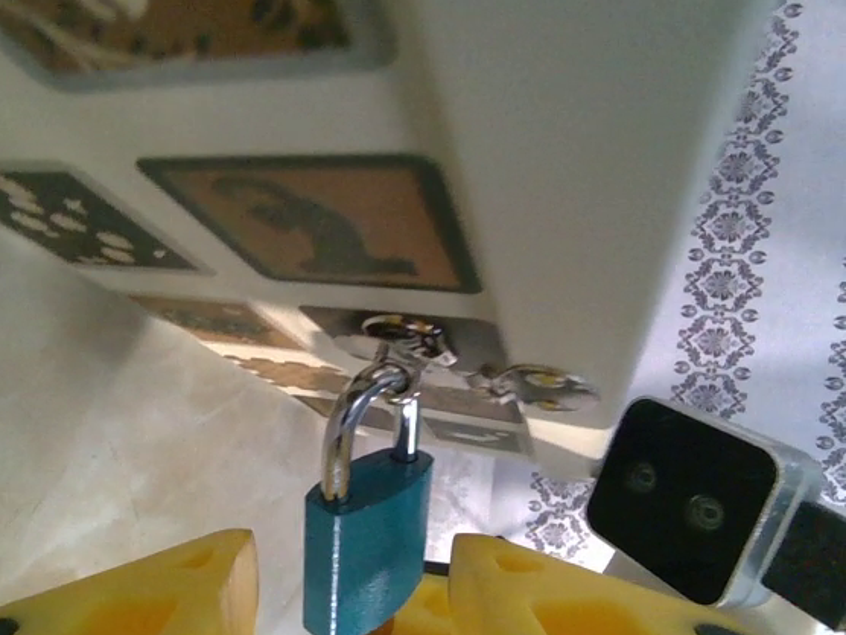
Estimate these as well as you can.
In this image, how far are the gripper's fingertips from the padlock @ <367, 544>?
Around 0.7 centimeters to the padlock @ <367, 544>.
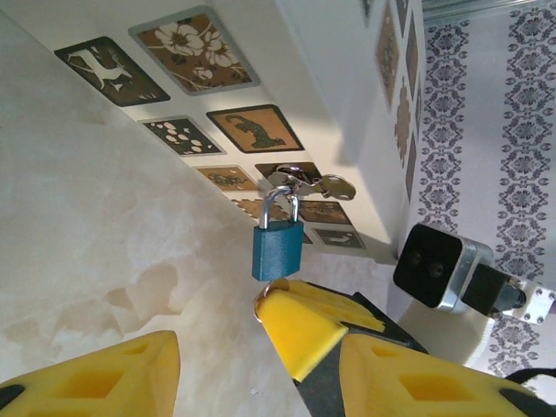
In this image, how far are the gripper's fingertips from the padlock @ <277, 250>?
Around 6.9 centimeters to the padlock @ <277, 250>.
